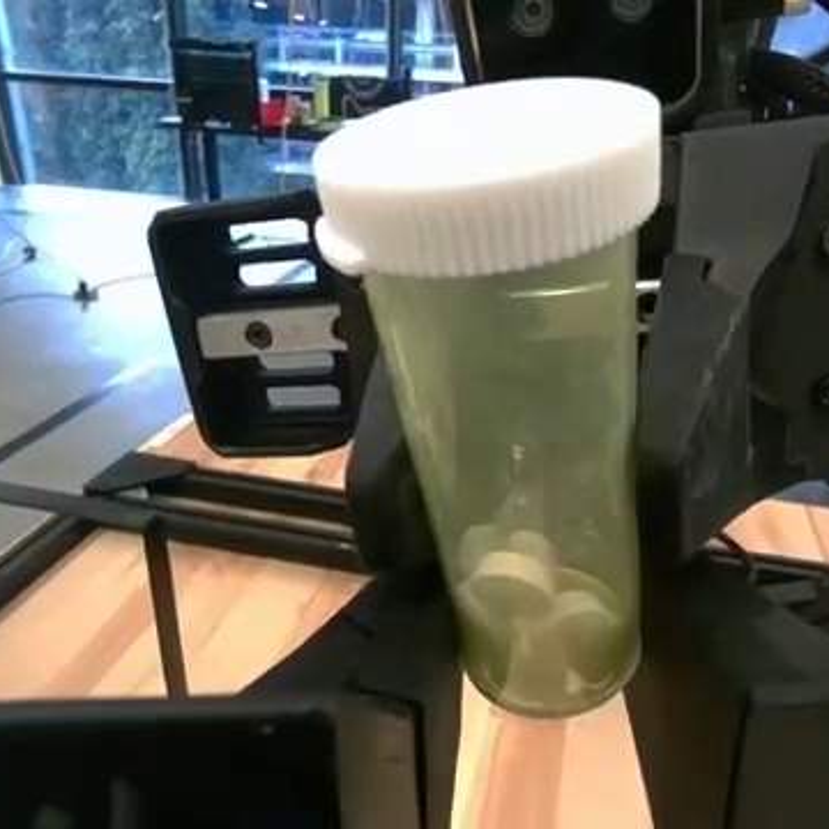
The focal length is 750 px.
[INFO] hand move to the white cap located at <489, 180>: Left: 0.8 cm, up: 5.3 cm and back: 3.9 cm
